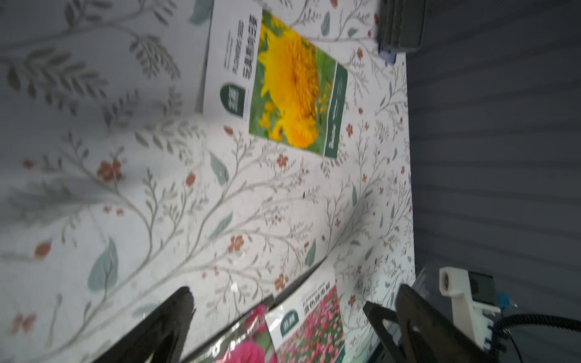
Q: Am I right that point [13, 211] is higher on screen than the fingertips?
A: Yes.
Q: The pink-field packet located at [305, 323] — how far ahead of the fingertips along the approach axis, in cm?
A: 9.1 centimeters.
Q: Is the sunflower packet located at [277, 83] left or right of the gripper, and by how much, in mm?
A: 13 millimeters left.
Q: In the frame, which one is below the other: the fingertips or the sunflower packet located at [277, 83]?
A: The fingertips.
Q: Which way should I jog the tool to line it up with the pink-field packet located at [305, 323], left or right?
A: Right.
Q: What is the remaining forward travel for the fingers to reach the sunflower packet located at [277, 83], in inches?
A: 6.4 inches.
